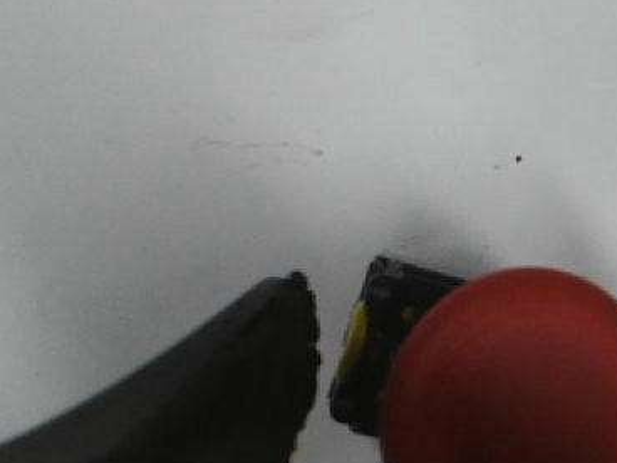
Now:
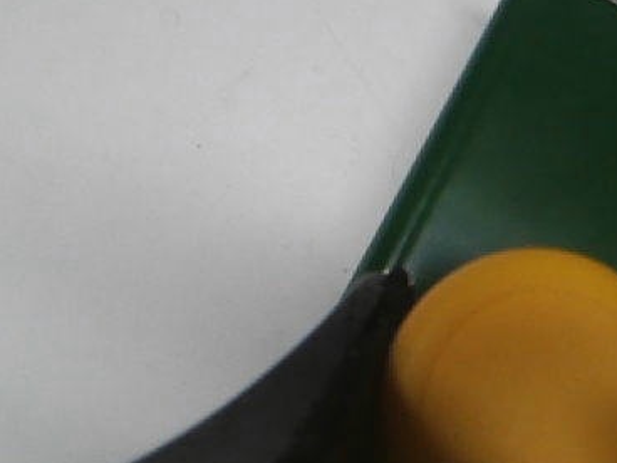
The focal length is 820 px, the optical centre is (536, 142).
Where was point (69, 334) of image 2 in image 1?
out of view
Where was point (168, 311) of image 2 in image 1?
out of view
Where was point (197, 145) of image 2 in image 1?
out of view
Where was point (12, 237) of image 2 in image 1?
out of view
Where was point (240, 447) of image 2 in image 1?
on the gripper
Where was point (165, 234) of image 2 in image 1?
out of view
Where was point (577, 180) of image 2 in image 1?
out of view
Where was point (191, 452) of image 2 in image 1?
on the gripper
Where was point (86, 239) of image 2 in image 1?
out of view
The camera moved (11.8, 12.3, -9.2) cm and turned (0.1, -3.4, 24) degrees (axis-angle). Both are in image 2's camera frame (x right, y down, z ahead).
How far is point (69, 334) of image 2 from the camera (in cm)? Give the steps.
In image 1: out of view, so can't triangulate
Estimated depth ≈ 23.6 cm
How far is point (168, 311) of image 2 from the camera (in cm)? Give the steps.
In image 1: out of view, so can't triangulate
Estimated depth ≈ 24.3 cm
